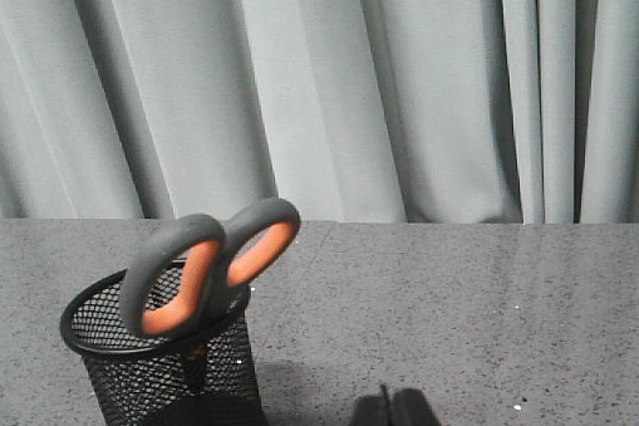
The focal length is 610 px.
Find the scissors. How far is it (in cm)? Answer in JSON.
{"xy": [216, 275], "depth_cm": 25.7}
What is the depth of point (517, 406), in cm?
36.0
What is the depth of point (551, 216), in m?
0.588
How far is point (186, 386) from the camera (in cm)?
28.9
